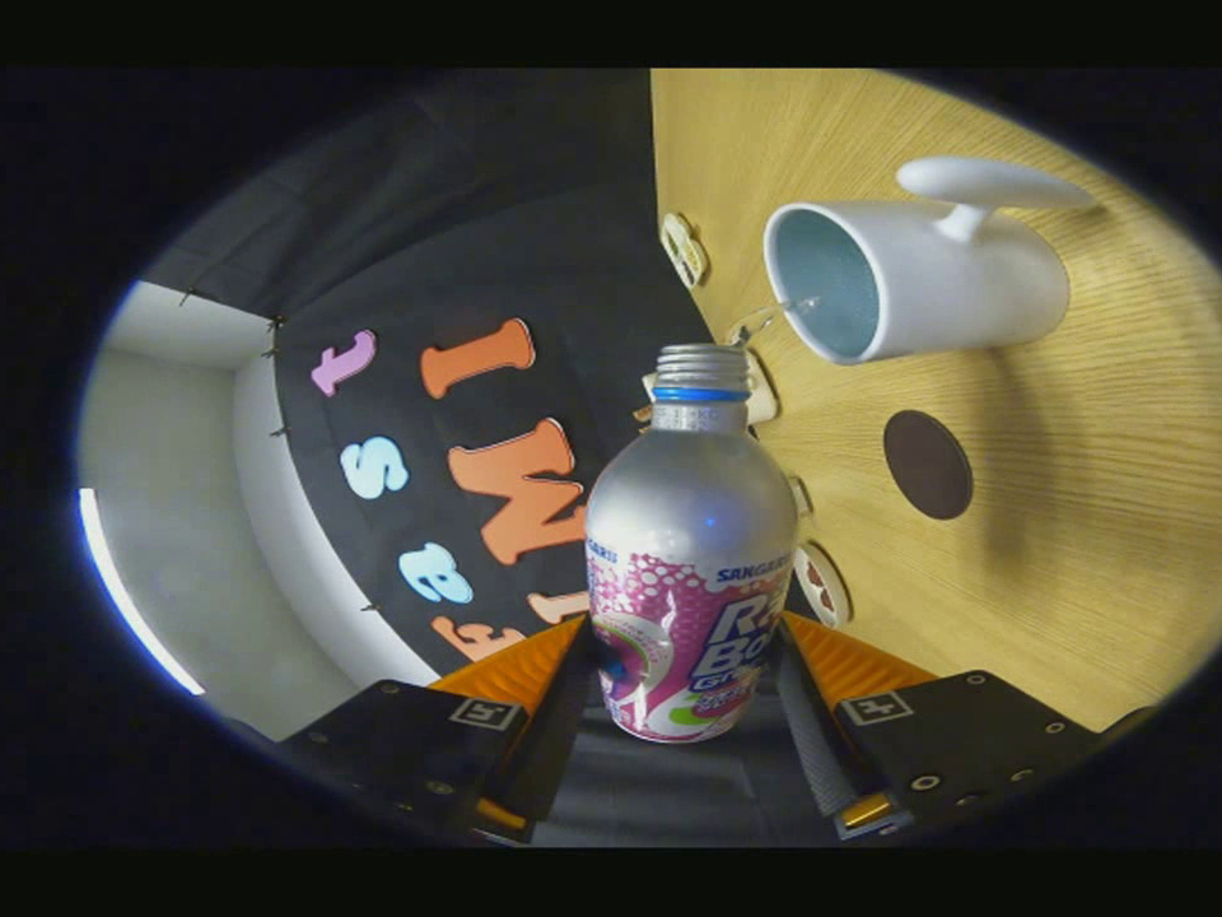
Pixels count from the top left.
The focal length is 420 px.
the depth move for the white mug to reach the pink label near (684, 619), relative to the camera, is farther
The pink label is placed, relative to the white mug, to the left in this shot.
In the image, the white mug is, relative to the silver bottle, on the right.
